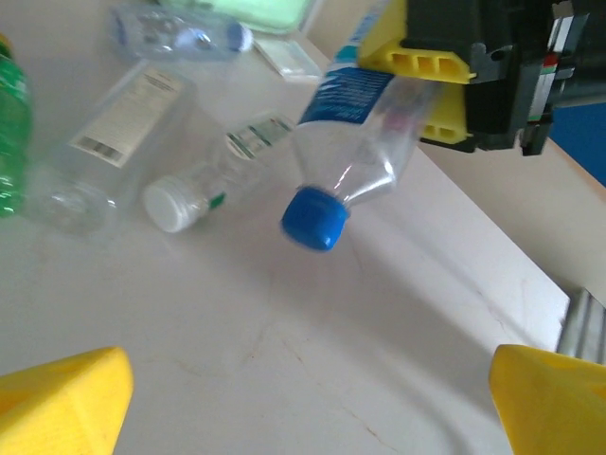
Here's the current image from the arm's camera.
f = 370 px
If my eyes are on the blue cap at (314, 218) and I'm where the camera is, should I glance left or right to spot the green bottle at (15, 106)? left
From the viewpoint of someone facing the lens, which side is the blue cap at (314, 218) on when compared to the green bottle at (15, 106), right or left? left
